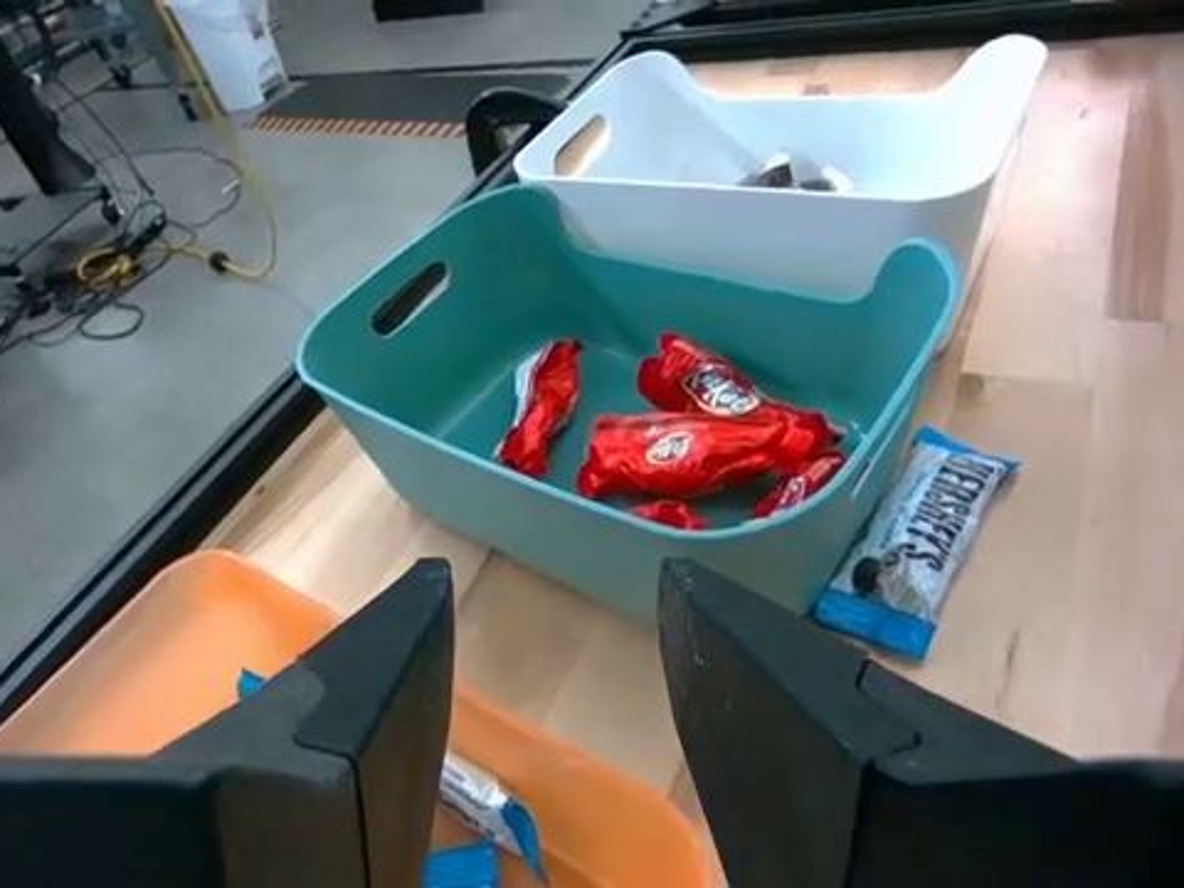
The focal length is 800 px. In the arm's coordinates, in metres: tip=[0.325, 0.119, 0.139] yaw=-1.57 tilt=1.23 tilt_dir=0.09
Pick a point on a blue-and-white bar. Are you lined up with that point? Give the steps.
Blue-and-white bar: at (921, 541)
Spot straight below the gripper: below the picture
Error right in the picture ≈ 0.099 m
Error up in the picture ≈ 0.102 m
Picture right, in the arm's axes = (cos(yaw), sin(yaw)) = (cos(-1.57), sin(-1.57)) = (0.001, -1.000)
Picture up, in the arm's axes = (-sin(yaw), cos(yaw)) = (1.000, 0.001)
Move = error right * picture right + error up * picture up = 0.099 * (0.001, -1.000) + 0.102 * (1.000, 0.001) = (0.102, -0.099) m
New position = tip + move = (0.325, 0.119) + (0.102, -0.099) = (0.427, 0.020) m
Distance to move = sqrt(0.102^2 + (-0.099)^2) = 0.142 m
Lined up (within 0.02 m)? 0.142 >= 0.02, so no
